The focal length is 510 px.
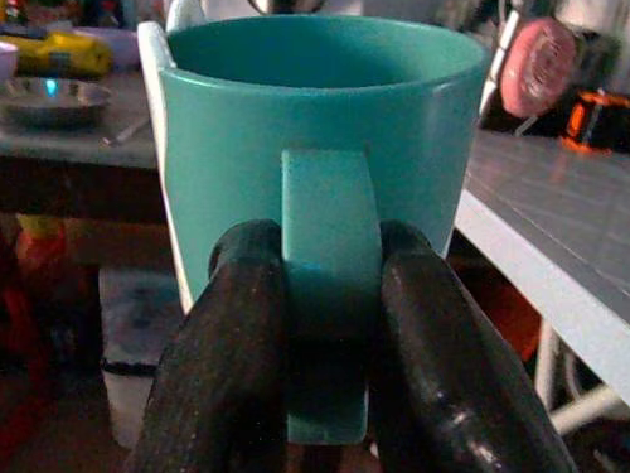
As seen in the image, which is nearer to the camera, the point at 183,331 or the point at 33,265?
the point at 183,331

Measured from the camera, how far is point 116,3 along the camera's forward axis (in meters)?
1.011

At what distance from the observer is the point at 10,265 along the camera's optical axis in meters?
0.892

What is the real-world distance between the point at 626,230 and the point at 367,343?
1.742 ft

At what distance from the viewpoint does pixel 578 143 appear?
839 millimetres

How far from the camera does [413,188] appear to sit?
0.107m

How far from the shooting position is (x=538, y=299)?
15.83 inches

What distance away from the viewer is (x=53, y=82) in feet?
2.042

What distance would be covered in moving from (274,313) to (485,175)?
0.611m

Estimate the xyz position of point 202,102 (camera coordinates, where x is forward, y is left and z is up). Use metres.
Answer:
(0.093, 0.021, 0.025)

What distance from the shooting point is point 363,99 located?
8.7 centimetres

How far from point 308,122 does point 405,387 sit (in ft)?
0.153

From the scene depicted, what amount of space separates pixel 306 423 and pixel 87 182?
0.509 m

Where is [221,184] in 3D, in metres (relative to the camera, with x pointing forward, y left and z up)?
(0.102, 0.019, 0.010)

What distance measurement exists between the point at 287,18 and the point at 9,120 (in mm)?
499

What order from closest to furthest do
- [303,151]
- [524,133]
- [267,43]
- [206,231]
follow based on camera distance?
[303,151]
[206,231]
[267,43]
[524,133]

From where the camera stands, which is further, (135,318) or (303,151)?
(135,318)

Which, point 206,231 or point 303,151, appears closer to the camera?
point 303,151

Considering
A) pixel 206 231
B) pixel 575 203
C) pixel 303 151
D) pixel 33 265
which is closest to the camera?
pixel 303 151

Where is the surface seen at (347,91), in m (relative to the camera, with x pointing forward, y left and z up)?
(0.087, -0.005, 0.024)

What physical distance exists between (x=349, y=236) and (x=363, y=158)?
0.018 meters

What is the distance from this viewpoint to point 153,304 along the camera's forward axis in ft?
3.461

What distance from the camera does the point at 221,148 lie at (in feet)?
0.315
